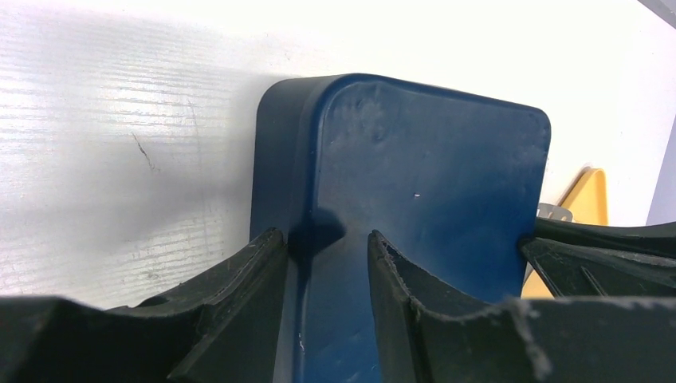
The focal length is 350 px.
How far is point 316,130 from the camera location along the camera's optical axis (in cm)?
13.7

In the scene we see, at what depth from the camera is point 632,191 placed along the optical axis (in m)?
0.60

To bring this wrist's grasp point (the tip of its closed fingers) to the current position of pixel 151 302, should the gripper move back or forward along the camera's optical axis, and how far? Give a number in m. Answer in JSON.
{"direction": "back", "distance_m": 0.077}

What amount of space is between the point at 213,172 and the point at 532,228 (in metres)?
0.21

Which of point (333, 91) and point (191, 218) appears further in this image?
point (191, 218)

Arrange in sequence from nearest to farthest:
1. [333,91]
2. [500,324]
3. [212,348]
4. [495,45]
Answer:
[500,324], [212,348], [333,91], [495,45]

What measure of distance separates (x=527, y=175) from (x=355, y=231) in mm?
138

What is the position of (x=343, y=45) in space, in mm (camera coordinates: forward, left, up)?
(204, -4, 89)

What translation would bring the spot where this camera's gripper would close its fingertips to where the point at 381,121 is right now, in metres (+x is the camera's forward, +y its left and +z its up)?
(0.001, -0.025, 0.049)

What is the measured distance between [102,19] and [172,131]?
0.05 m

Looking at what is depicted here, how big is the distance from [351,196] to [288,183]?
1.13 inches

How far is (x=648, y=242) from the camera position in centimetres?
22.8

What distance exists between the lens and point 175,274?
0.18 m

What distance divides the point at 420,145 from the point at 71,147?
0.15 m

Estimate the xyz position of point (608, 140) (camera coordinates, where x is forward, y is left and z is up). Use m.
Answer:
(0.483, -0.387, 0.078)

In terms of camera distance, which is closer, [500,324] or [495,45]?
[500,324]

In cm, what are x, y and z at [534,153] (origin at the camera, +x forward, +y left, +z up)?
(22.3, -12.9, 2.8)

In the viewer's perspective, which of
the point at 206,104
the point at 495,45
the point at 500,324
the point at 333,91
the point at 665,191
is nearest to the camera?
the point at 500,324

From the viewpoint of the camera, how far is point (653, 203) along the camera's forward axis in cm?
70.6

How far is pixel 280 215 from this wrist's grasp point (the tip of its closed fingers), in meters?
0.03

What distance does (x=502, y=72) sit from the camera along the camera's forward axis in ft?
0.99

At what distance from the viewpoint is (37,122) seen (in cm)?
13.3

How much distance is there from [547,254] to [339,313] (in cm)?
15.2

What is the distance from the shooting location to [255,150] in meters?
0.18

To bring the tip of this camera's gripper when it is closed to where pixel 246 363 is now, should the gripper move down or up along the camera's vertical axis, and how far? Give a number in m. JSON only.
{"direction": "down", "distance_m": 0.026}

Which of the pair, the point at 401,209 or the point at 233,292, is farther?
the point at 401,209

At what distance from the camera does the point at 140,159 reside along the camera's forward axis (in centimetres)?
15.6
